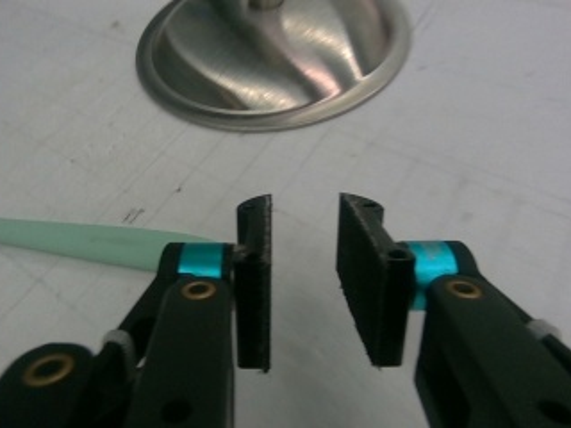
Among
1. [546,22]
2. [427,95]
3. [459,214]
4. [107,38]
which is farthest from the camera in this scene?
[107,38]

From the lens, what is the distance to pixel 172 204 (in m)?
0.157

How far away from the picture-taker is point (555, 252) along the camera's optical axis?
0.446ft

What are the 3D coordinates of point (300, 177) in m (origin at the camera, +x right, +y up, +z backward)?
(0.006, 0.015, -0.160)

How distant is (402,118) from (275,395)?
125 mm

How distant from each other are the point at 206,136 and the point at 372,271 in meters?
0.121

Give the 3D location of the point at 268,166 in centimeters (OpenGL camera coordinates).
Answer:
(-0.7, 2.0, -16.4)

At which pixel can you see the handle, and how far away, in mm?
(68, 241), 146 mm

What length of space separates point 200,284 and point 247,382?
64 mm

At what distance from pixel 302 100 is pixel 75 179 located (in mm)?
108

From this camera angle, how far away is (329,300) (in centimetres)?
13.1

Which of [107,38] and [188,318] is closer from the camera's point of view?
[188,318]

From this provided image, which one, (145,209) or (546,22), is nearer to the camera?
(145,209)

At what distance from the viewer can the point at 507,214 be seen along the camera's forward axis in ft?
0.475

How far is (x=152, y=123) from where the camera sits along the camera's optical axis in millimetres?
183

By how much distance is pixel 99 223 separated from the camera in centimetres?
15.4

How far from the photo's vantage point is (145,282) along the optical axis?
0.138m

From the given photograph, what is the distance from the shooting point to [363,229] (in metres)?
0.085
